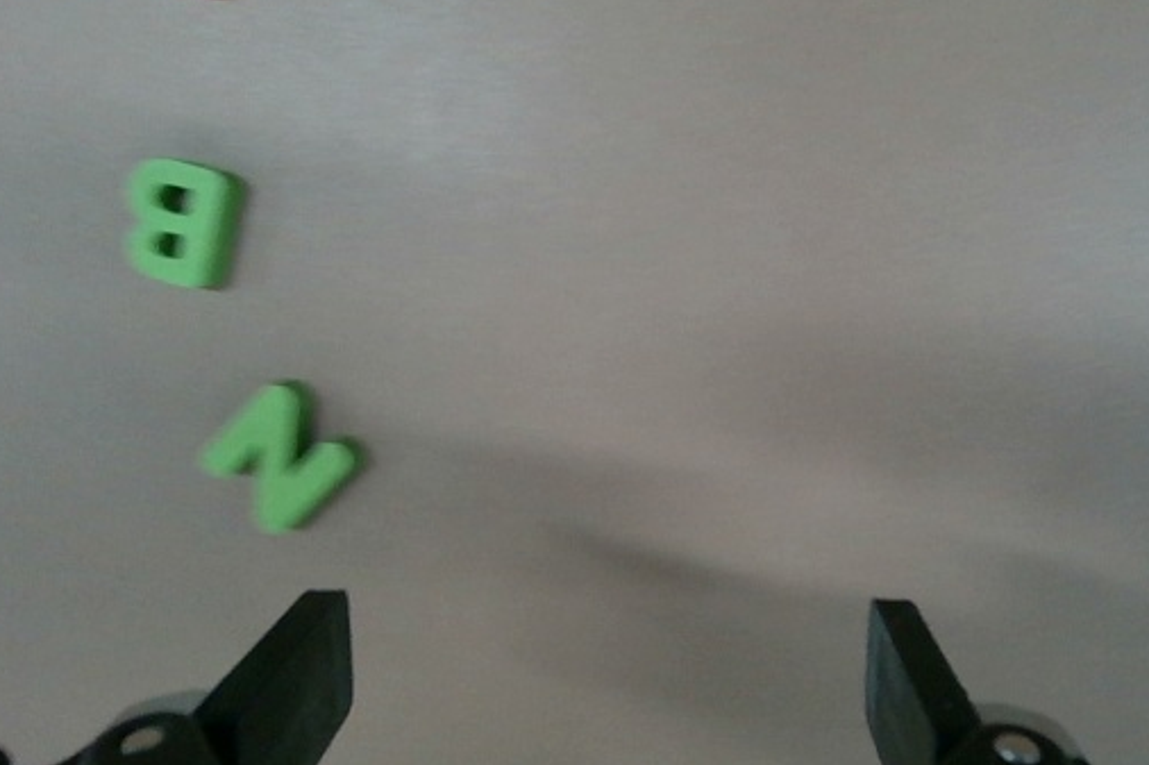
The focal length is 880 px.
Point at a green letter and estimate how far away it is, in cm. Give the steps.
Position in the image: (187, 205)
Endpoints: (170, 282), (189, 165)
Size in the image = √((189 - 170)² + (282 - 165)²) = 119 px
True size ≈ 3.0 cm
Distance from the camera = focal length × true size / size in the image = 880 × 3.0 / 119 = 22.2 cm
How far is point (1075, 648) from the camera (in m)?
0.219
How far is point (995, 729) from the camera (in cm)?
10.9
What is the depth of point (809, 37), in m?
0.212
